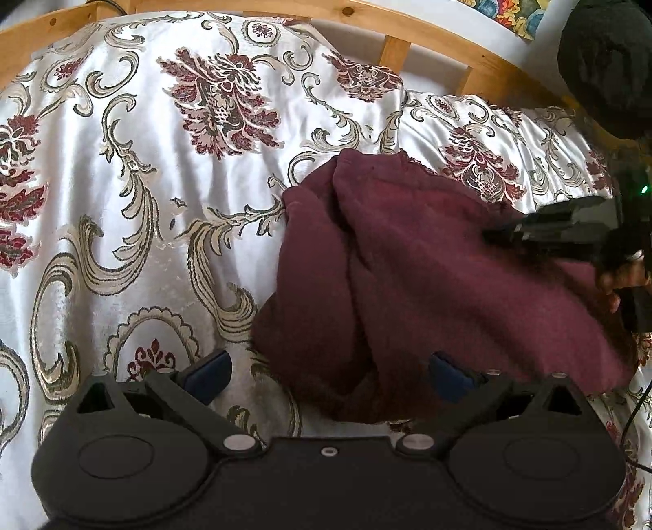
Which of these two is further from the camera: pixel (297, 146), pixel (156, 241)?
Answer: Farther: pixel (297, 146)
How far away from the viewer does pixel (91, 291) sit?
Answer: 13.7 cm or so.
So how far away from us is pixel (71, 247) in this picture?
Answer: Estimated at 12.4 cm.
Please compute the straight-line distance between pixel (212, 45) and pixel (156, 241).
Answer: That's roughly 29.6 cm.
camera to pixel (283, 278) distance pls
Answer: It's 18.9 cm away.
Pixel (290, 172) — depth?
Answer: About 29.8 cm.
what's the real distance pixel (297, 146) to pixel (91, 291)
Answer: It comes to 26.6 cm.
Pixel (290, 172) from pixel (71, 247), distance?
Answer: That's roughly 22.3 cm.
